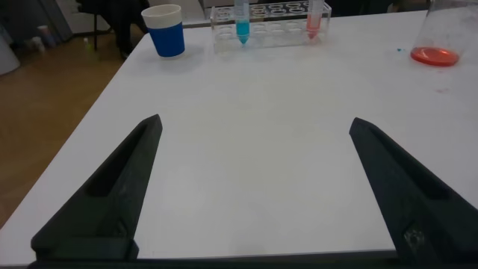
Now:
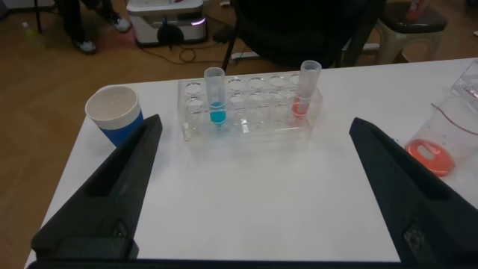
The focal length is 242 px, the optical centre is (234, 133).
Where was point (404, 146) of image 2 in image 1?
[411, 52]
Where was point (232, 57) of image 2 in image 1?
hidden
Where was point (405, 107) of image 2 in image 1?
[414, 32]
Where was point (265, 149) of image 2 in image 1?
[282, 56]
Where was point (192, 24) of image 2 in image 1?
hidden
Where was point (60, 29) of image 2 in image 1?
[111, 47]
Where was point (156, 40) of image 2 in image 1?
hidden
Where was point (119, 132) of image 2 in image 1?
[163, 35]
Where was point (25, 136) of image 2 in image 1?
[76, 124]
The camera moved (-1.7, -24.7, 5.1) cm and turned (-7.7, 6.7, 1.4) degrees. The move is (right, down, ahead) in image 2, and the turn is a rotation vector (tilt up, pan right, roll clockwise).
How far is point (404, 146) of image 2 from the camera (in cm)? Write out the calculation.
In image 1: (411, 52)
Lens distortion: small
Without the rotation = (411, 52) rotated by (7.7, -6.7, -1.4) degrees = (377, 18)
Shift in y = 18 − 146 = -128 px
Pixels from centre = 18 − 133 = -115 px
Depth = (focal length × move down − pixels from centre × move ahead) / shift = (242 × (-24.7) − (-115) × 5.1) / (-128) = (-5977.4 − (-586.5)) / (-128) = -5390.9 / (-128) = 42.1 cm
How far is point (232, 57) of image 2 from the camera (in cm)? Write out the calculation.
In image 1: hidden, so can't triangulate
Depth ≈ 183.9 cm
